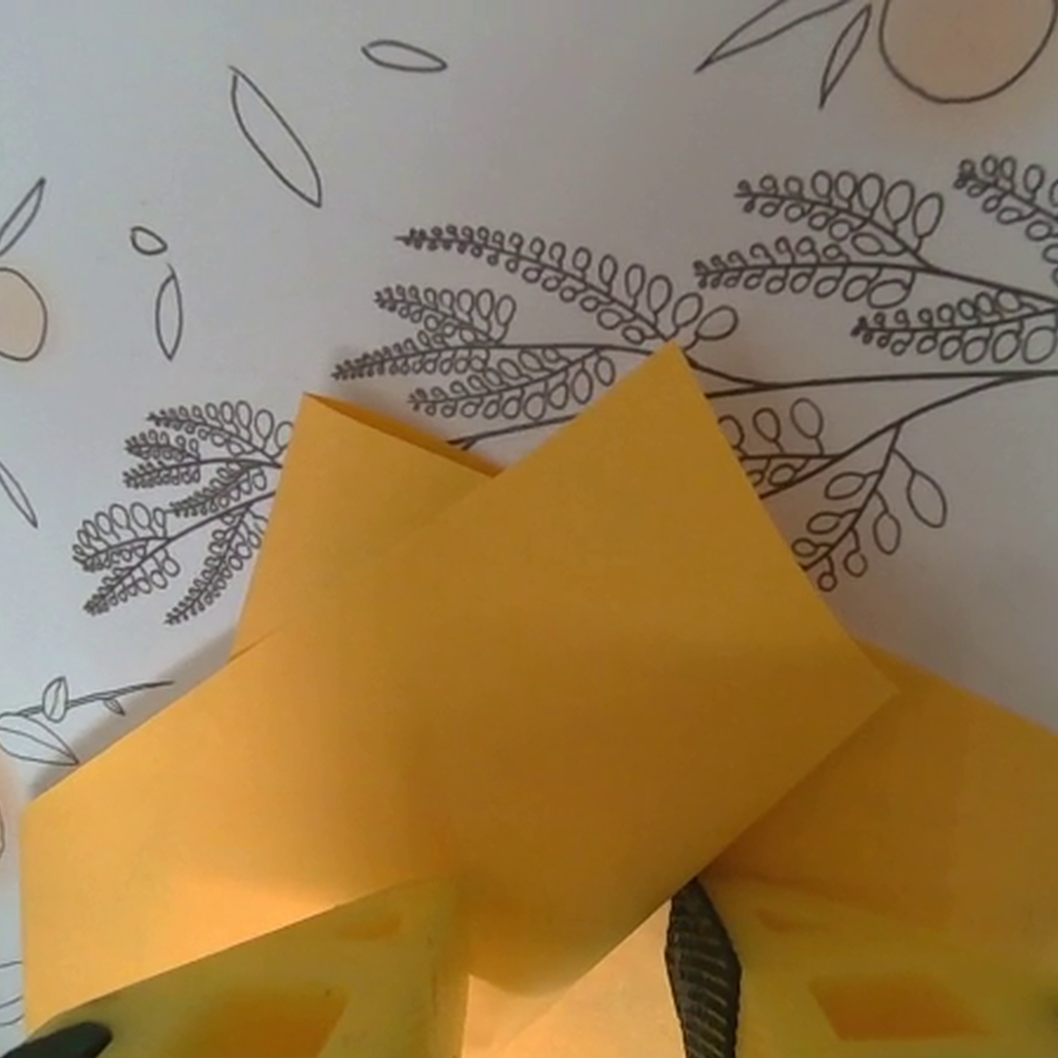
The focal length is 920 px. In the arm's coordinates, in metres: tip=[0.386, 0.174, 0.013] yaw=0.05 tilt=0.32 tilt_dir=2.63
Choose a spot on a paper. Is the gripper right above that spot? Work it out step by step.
Paper: pixel (519, 684)
Spot straight below the gripper: (584, 915)
Error right in the image ≈ -0.005 m
Error up in the image ≈ 0.026 m
Image right, in the arm's axes = (cos(yaw), sin(yaw)) = (cos(0.05), sin(0.05)) = (0.999, 0.050)
Image up, in the arm's axes = (-sin(yaw), cos(yaw)) = (-0.050, 0.999)
Move = error right * image right + error up * image up = -0.005 * (0.999, 0.050) + 0.026 * (-0.050, 0.999) = (-0.006, 0.026) m
New position = tip + move = (0.386, 0.174) + (-0.006, 0.026) = (0.380, 0.200) m
Length of the move = sqrt((-0.006)^2 + 0.026^2) = 0.027 m
Lined up (within 0.02 m)? 0.027 >= 0.02, so no
